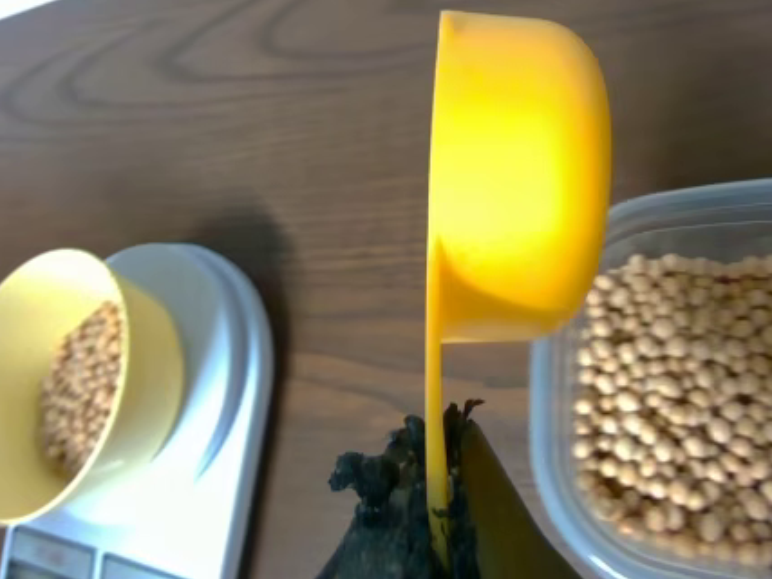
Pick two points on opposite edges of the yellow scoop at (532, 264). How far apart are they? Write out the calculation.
True span ≈ 3.0 cm
Opposite edges: (427, 259), (595, 267)
Apparent span = √((595 − 427)² + (267 − 259)²) = 168 px
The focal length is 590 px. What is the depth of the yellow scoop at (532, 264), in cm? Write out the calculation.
Distance = focal length × true span / apparent span = 590 × 3.0 / 168 = 10.5 cm
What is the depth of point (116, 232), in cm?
39.5
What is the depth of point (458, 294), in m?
0.100
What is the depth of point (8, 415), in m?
0.293
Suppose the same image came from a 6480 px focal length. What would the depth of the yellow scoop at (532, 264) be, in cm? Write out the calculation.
Distance = focal length × true span / apparent span = 6480 × 3.0 / 168 = 115.7 cm
